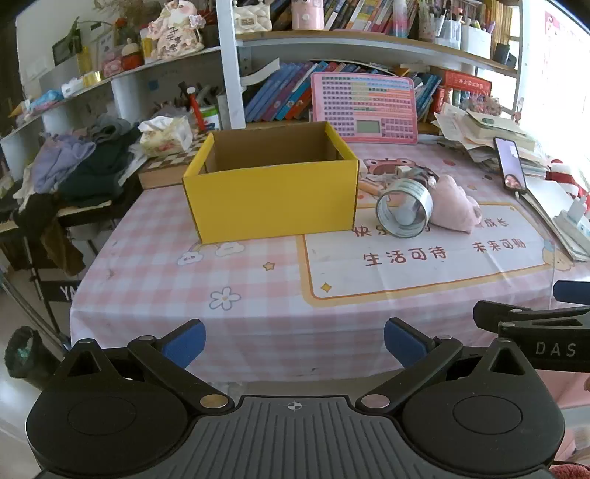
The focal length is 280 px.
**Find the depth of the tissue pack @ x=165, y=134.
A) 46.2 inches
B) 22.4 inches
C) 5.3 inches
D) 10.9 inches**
B

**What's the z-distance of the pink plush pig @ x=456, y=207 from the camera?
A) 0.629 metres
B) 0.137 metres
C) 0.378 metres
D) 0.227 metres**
C

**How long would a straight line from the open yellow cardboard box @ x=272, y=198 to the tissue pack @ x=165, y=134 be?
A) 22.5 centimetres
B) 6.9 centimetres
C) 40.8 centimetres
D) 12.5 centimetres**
C

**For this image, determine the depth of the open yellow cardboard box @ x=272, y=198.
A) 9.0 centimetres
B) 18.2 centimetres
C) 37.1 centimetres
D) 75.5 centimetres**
C

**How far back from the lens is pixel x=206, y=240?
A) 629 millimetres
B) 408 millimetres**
B

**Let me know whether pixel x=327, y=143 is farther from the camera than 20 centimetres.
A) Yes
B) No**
A

